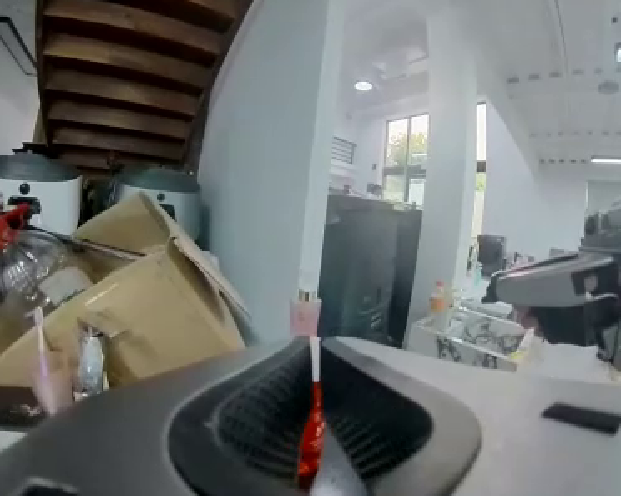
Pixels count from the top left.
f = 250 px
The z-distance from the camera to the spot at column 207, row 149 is 2.12 m.
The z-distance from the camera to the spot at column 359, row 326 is 1.23 m.
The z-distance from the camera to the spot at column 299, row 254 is 0.92 m.
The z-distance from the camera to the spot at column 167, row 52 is 1.30 m.
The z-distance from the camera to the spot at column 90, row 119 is 1.47 m.
